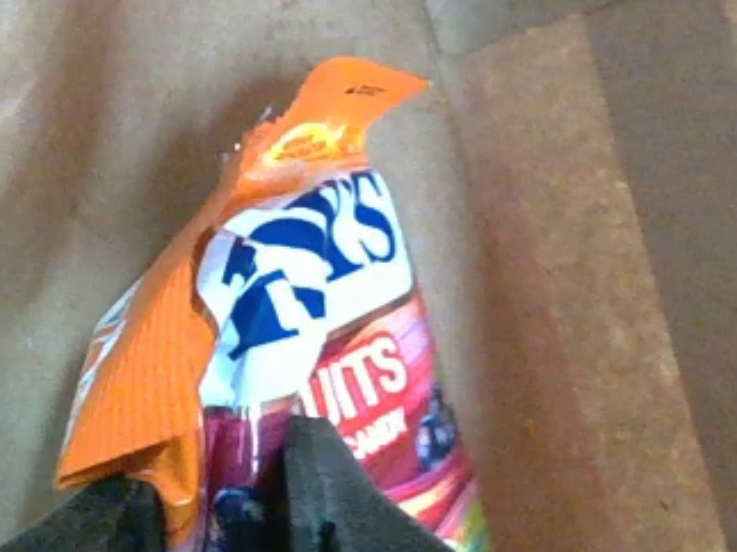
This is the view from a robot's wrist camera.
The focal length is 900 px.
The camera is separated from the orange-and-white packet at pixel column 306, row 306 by 13.9cm.
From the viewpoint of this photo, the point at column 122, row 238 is 18.5cm away.
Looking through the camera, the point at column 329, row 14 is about 23.6cm away.
